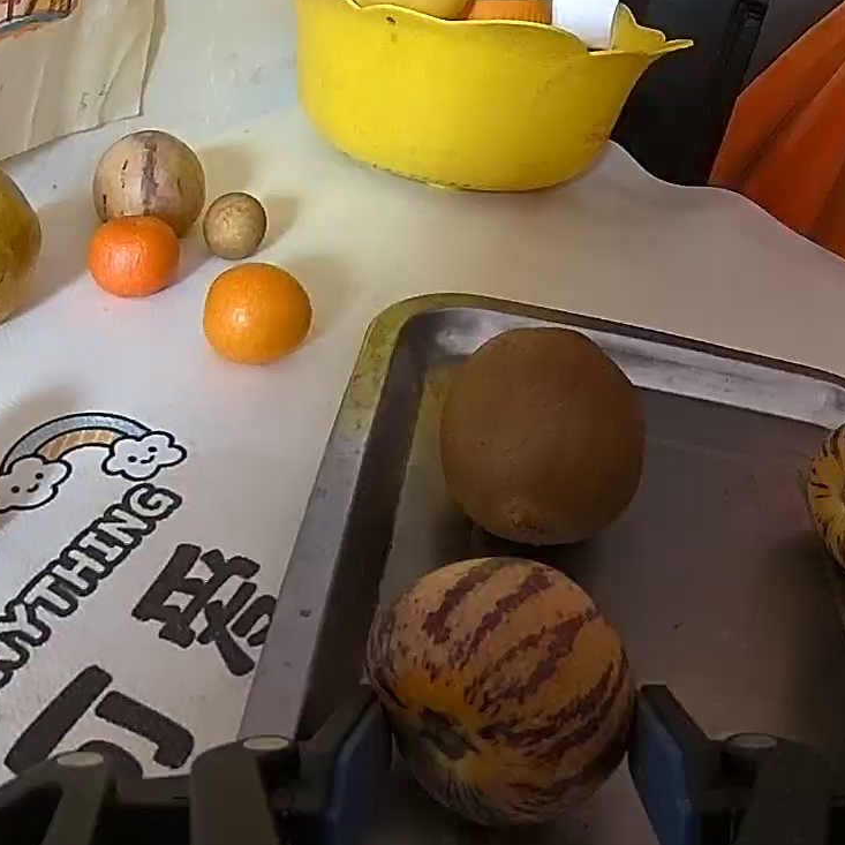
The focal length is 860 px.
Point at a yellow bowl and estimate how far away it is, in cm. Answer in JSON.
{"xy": [484, 103], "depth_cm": 36.1}
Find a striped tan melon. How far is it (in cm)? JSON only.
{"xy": [497, 670], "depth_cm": 13.4}
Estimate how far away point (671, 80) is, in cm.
69.5
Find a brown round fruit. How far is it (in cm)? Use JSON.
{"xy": [542, 421], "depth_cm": 21.4}
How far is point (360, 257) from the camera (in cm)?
34.6
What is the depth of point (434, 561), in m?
0.22
